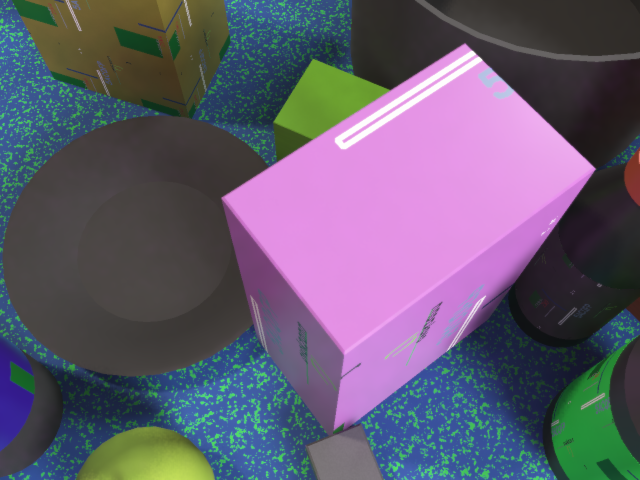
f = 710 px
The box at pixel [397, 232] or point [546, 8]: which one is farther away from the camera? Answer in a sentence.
Between the box at pixel [397, 232] and point [546, 8], the object deeper in the scene is point [546, 8].
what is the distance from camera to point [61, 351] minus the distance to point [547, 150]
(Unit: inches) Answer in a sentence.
Measured from the camera, point [61, 351] sits behind point [547, 150] by 4.4 inches.
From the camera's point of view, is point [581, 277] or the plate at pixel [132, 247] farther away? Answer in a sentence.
When the plate at pixel [132, 247] and point [581, 277] are compared by camera distance, the farther is the plate at pixel [132, 247].
